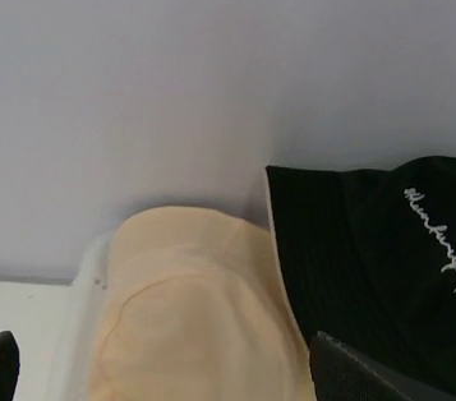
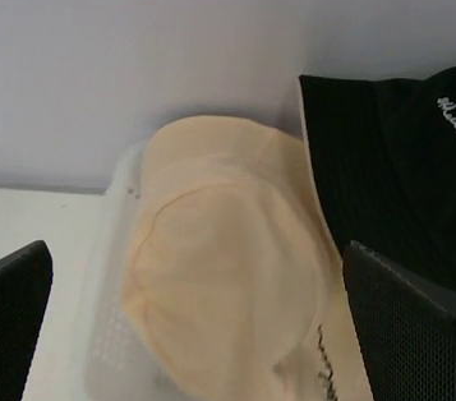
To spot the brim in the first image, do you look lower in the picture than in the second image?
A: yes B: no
A
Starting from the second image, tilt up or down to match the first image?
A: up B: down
A
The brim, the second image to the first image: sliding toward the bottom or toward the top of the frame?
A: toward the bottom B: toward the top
A
